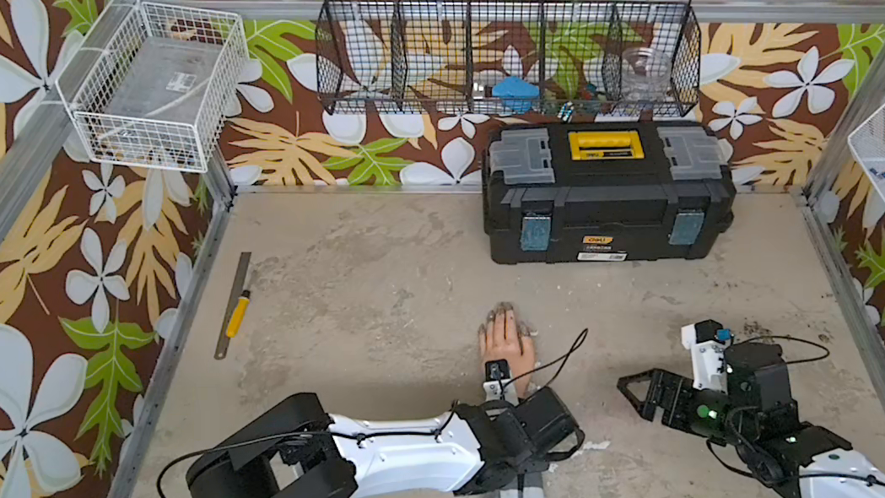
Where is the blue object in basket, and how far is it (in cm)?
(512, 90), 96.2 cm
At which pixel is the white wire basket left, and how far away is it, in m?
(152, 85), 0.868 m
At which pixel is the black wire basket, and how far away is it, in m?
(564, 46), 0.995 m
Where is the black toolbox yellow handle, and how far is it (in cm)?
(616, 190), 99.0 cm
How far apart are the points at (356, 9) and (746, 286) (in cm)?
79.6
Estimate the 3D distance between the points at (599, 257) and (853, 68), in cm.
53.8
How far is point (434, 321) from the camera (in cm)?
104.4
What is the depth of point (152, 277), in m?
1.02
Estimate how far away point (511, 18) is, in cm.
94.8
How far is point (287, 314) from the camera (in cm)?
105.0
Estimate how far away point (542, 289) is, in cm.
108.8
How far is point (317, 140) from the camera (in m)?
1.19
